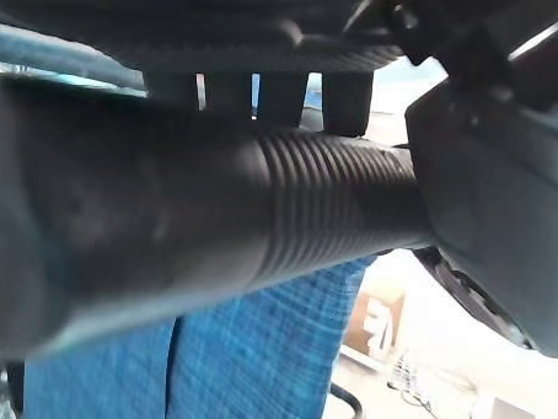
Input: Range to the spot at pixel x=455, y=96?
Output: approximately 6.5 cm
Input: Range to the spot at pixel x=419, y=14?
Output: approximately 6.1 cm
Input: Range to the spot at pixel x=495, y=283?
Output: approximately 7.7 cm
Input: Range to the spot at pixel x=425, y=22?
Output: approximately 6.2 cm
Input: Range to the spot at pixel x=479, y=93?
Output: approximately 6.2 cm
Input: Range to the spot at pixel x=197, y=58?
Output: approximately 6.7 cm
